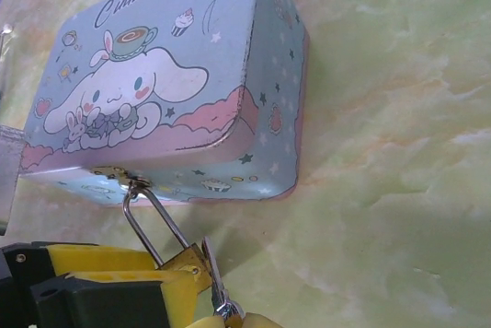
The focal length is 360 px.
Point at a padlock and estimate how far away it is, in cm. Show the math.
Position in the image: (191, 260)
Endpoints: (126, 194), (204, 289)
Span in pixels = sqrt((204 - 126)^2 + (289 - 194)^2) = 123 px
Actual span ≈ 7.2 cm
Distance = focal length * actual span / span in pixels = 360 * 7.2 / 123 = 21.1 cm
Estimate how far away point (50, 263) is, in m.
0.194
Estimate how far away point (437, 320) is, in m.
0.150
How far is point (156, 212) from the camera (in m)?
0.257
